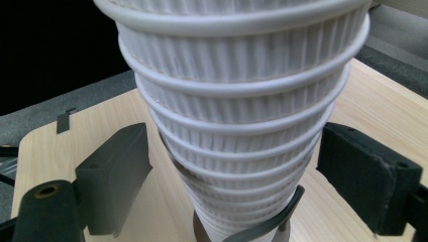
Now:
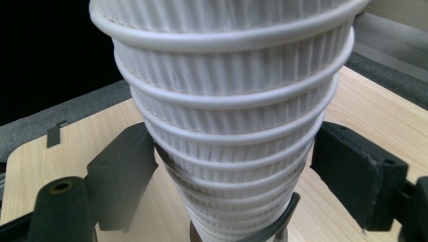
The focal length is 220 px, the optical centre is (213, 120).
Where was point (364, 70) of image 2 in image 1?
[377, 65]
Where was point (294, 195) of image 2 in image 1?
[298, 188]
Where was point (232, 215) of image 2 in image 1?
[235, 203]
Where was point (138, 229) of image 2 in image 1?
[143, 215]
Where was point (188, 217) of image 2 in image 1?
[191, 206]
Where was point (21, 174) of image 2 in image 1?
[32, 158]
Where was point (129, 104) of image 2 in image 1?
[137, 93]
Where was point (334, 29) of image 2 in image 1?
[347, 15]
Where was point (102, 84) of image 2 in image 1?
[111, 73]
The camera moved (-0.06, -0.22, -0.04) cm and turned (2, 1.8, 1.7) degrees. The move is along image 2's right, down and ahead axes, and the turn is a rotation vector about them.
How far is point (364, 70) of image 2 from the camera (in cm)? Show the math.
Match in image 1: (377, 65)
Lens distortion: small
Without the rotation = (377, 65) rotated by (-2, -1.8, -1.7) degrees = (364, 70)
Shift in x = 364 - 364 = 0 px, too small to triangulate
Depth ≈ 135.5 cm
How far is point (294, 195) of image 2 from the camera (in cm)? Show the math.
Match in image 1: (298, 188)
Lens distortion: small
Without the rotation = (298, 188) rotated by (-2, -1.8, -1.7) degrees = (293, 193)
Shift in y = 193 - 195 = -2 px, too small to triangulate
Depth ≈ 14.0 cm
